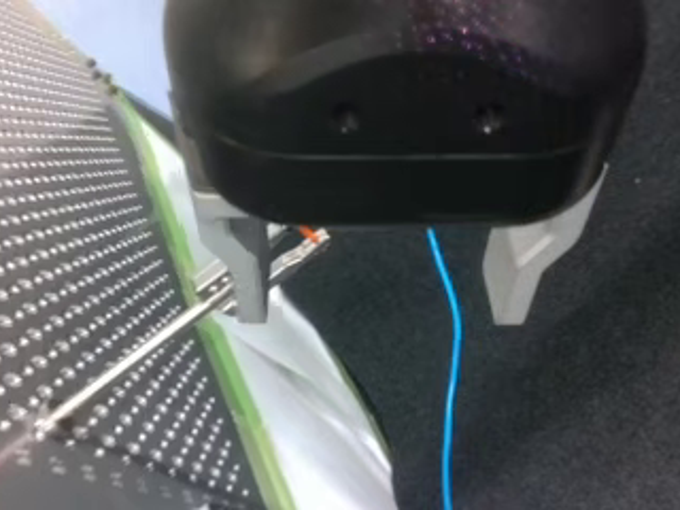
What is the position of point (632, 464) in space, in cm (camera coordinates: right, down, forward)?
(31.0, 22.3, 68.6)

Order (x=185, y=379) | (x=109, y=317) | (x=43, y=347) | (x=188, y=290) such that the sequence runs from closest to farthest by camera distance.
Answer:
(x=43, y=347)
(x=109, y=317)
(x=185, y=379)
(x=188, y=290)

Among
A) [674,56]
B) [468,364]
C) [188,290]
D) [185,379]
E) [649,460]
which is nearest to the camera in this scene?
[185,379]

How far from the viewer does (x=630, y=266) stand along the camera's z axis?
0.810 meters

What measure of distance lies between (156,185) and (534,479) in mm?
542

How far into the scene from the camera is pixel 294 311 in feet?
3.293

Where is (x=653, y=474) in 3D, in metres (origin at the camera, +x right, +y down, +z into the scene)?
(0.327, 0.230, 0.673)

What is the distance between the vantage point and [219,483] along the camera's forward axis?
0.425 meters

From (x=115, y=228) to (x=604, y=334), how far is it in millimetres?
565

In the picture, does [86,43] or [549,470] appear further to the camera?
[86,43]

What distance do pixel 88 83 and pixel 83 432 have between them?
560 mm

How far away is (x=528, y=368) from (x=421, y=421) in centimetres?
17.8

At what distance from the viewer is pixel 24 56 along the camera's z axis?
25.42 inches

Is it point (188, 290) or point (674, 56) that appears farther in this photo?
point (674, 56)

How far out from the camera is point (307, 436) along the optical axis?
638 mm

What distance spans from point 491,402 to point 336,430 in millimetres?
203

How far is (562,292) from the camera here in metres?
0.849

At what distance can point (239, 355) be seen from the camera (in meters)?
0.613

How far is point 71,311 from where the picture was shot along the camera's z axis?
1.331 feet

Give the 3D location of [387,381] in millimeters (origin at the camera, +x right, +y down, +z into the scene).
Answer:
(74, 195, 987)

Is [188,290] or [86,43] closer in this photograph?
[188,290]

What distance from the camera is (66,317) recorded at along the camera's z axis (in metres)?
0.397

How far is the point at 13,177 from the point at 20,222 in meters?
0.051
